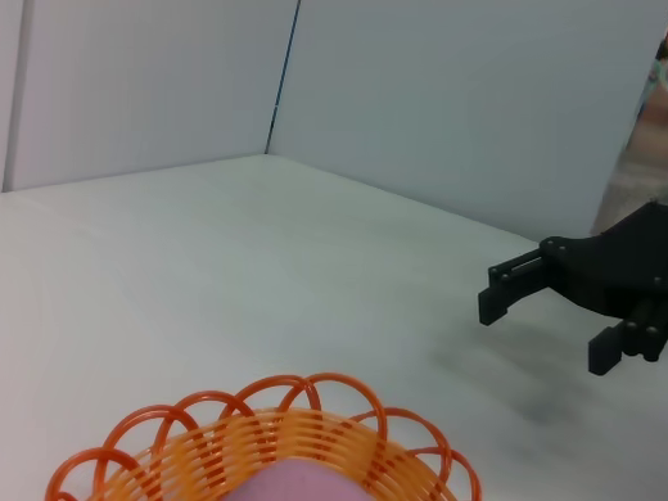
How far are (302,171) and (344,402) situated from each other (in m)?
0.466

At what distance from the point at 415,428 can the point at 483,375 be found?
0.089 m

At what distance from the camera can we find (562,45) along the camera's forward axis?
0.753 m

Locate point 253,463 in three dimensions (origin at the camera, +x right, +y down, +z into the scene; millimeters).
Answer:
(-30, 78, 291)

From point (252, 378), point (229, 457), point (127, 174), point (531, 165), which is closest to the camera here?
point (229, 457)

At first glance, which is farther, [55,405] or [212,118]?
[212,118]

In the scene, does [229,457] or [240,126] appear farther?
[240,126]

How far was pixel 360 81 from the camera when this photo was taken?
830 mm

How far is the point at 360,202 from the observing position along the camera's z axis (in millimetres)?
760

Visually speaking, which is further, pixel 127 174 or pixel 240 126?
pixel 240 126

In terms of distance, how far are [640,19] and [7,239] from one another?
1.898 feet

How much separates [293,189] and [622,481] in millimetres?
442

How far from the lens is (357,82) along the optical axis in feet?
2.727

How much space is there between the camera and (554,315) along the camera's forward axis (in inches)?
22.98

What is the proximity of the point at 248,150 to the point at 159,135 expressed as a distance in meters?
0.158

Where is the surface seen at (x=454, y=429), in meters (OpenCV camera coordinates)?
(0.060, 0.089, 0.390)

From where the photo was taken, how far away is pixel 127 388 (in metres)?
0.358

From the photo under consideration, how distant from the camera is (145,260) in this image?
19.73 inches

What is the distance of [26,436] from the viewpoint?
31.0 centimetres

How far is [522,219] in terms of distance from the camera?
0.803m

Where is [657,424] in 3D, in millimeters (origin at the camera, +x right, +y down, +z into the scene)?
(185, 100, 450)

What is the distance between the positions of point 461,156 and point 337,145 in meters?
0.138

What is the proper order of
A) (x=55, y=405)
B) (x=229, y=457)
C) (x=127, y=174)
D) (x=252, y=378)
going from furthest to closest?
(x=127, y=174) > (x=252, y=378) > (x=55, y=405) > (x=229, y=457)
